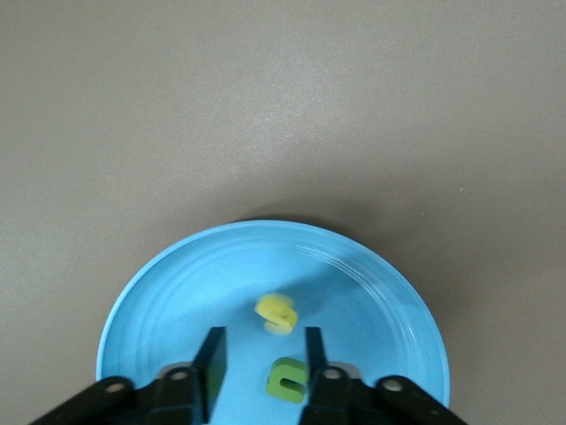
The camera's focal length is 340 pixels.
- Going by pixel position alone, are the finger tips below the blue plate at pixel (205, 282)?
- Yes
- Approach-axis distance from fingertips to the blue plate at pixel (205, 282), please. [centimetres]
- 3.9 cm
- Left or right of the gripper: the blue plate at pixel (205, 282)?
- Left
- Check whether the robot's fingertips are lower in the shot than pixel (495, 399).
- No
